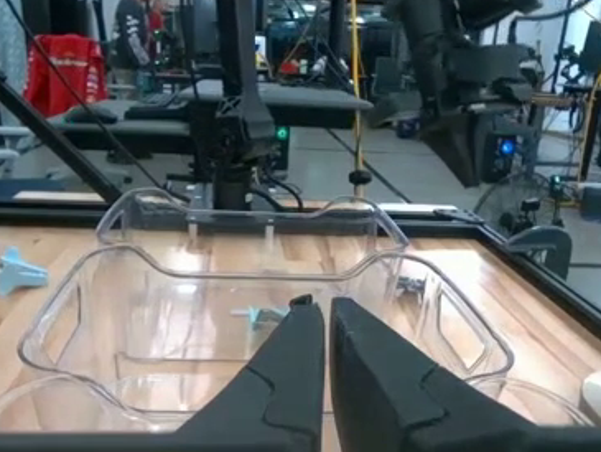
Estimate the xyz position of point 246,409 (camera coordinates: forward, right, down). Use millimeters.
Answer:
(61, -6, 21)

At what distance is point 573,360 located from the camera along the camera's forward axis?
0.494 meters

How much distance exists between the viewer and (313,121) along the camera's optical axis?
3.848 ft

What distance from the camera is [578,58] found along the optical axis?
361.8 centimetres

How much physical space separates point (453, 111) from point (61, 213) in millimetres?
536

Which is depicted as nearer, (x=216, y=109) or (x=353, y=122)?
(x=216, y=109)

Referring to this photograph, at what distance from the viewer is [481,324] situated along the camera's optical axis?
12.56 inches

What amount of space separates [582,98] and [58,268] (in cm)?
379.9

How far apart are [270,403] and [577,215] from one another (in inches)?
157.18

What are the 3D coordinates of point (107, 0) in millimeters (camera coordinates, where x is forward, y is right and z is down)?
(4235, -1557, -1815)

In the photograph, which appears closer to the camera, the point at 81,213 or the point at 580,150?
the point at 81,213

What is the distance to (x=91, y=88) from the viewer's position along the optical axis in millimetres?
3062

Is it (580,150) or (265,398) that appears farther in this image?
(580,150)

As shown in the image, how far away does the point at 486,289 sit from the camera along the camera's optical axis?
634 mm

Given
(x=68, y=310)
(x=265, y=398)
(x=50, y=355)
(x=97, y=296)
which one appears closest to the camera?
(x=265, y=398)

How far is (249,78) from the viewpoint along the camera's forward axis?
0.714 metres

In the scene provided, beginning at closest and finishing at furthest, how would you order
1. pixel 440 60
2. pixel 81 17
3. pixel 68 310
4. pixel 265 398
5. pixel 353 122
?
pixel 265 398 → pixel 68 310 → pixel 440 60 → pixel 353 122 → pixel 81 17

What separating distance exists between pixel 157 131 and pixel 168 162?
0.238 feet

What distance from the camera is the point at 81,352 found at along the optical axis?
34.5cm

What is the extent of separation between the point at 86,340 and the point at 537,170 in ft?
12.523

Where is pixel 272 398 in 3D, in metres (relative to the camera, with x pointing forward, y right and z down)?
(0.064, -0.003, 0.021)

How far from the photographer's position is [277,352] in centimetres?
7.7
